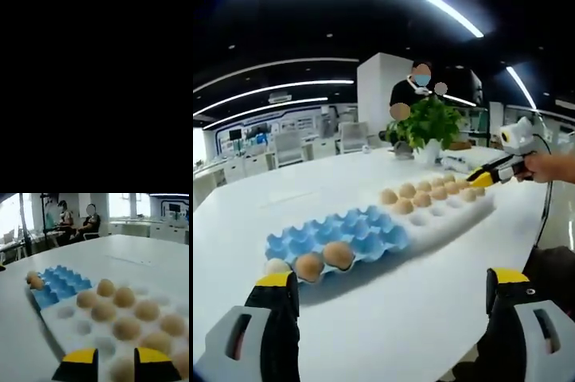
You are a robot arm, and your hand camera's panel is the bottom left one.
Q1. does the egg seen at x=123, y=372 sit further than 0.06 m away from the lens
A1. Yes

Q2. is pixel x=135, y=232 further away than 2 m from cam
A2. Yes

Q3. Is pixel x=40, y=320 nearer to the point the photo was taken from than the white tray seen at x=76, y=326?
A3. No

